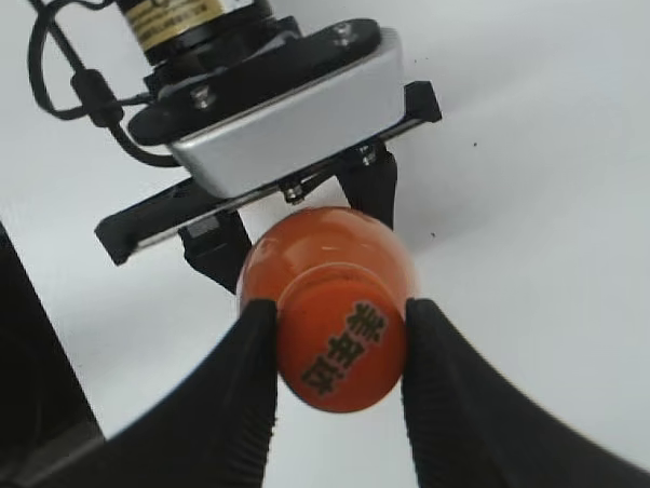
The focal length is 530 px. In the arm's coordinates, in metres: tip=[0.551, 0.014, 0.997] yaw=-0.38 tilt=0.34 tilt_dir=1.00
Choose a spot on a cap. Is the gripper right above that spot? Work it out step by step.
Cap: at (340, 351)
Going straight down, the gripper lands at: (343, 341)
Error right in the picture: about -0.002 m
Error up in the picture: about 0.001 m
Picture right, in the arm's axes = (cos(yaw), sin(yaw)) = (cos(-0.38), sin(-0.38)) = (0.929, -0.371)
Picture up, in the arm's axes = (-sin(yaw), cos(yaw)) = (0.371, 0.929)
Move = error right * picture right + error up * picture up = -0.002 * (0.929, -0.371) + 0.001 * (0.371, 0.929) = (-0.001, 0.002) m
Target = tip + move = (0.551, 0.014) + (-0.001, 0.002) = (0.550, 0.016) m
Distance to move = sqrt((-0.001)^2 + 0.002^2) = 0.002 m
Lined up (within 0.02 m)? 0.002 < 0.02, so yes
